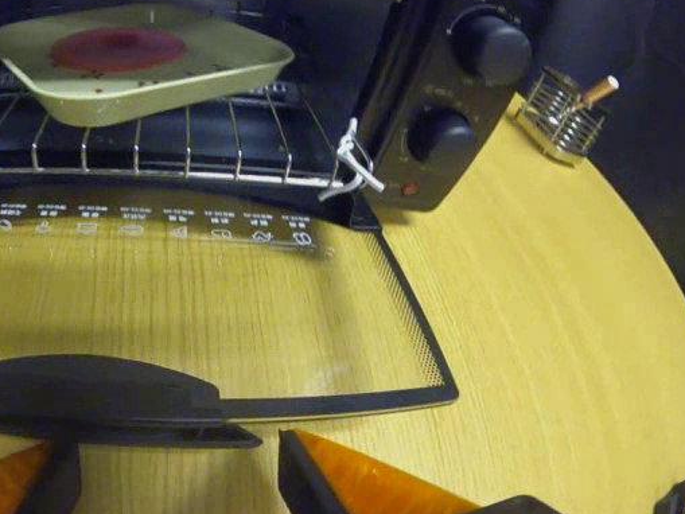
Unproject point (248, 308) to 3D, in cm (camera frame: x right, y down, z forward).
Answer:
(-4.5, 2.9, 20.7)

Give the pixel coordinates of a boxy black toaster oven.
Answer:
(162,47)

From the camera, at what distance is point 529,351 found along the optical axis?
0.837 ft

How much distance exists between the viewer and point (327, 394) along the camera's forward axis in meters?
0.189

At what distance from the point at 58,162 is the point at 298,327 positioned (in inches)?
6.14

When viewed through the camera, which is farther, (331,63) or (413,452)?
(331,63)

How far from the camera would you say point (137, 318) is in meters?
0.182

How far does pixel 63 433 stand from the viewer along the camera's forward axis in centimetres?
11.8

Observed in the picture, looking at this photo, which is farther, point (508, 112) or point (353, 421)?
point (508, 112)

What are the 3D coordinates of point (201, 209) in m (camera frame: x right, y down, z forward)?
(-0.080, -0.032, 0.242)

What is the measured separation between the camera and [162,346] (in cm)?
17.6

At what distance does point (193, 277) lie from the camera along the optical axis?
209mm

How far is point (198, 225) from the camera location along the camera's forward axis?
0.233m

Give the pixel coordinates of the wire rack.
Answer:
(108, 148)

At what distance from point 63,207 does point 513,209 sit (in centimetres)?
34.7

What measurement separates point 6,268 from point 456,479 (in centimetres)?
25.4

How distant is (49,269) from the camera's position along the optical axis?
0.592 ft

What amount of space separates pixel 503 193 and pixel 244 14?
0.277 metres
